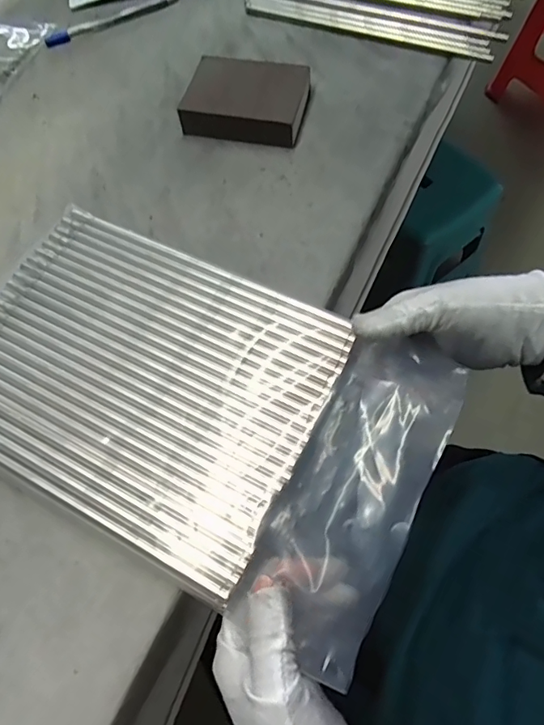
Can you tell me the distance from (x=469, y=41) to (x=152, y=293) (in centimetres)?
36.2

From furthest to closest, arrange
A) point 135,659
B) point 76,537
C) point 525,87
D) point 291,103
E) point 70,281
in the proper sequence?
point 525,87, point 291,103, point 70,281, point 76,537, point 135,659

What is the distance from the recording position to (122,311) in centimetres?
32.1

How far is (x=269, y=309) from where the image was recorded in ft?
1.02

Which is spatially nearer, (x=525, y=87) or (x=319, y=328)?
(x=319, y=328)

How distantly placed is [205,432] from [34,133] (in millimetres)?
331

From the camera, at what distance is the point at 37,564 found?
27.1 cm

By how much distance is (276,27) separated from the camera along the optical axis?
459 millimetres

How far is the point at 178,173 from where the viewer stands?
1.266 ft

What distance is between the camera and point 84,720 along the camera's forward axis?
0.775 ft

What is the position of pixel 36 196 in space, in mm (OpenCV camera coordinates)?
(-192, -136, 388)

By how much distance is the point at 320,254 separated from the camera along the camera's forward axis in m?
0.34

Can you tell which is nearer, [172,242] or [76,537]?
[76,537]

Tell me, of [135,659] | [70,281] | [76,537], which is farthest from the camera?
[70,281]

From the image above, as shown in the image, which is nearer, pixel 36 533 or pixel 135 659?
pixel 135 659

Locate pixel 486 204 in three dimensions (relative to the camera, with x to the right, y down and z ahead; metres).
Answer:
(0.435, -0.322, 0.967)

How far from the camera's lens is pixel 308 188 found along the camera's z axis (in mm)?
369

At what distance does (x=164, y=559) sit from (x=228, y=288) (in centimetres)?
17.2

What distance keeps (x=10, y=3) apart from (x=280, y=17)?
0.30m

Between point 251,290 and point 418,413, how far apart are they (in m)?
0.13

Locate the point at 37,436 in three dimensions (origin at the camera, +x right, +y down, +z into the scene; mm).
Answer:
(-139, 44, 283)

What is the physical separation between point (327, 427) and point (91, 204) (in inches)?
10.07

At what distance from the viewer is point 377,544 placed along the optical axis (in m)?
0.25
